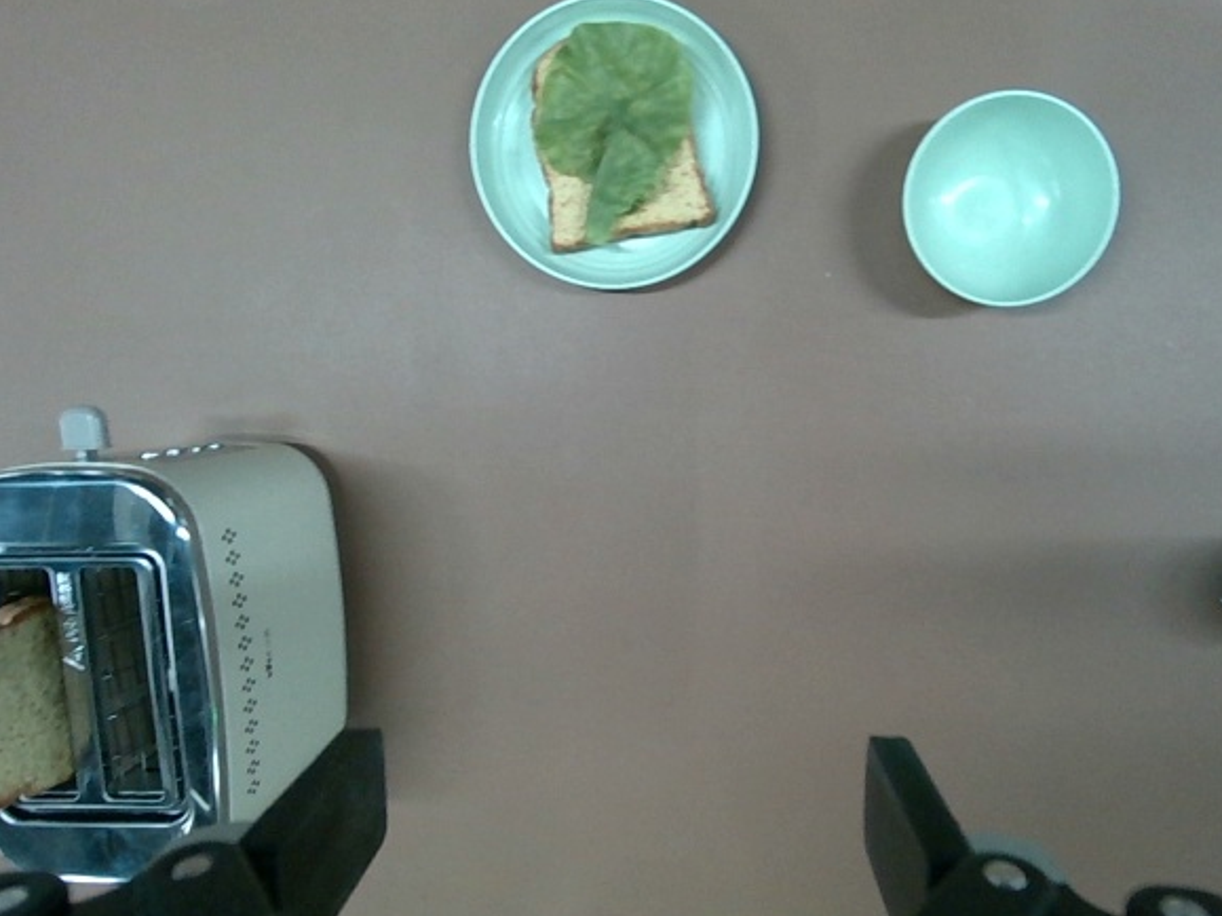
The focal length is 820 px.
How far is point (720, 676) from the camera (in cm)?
62.6
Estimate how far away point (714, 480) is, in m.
0.608
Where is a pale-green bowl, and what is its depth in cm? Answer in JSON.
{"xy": [1012, 203], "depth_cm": 56.0}
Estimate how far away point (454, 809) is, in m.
0.653
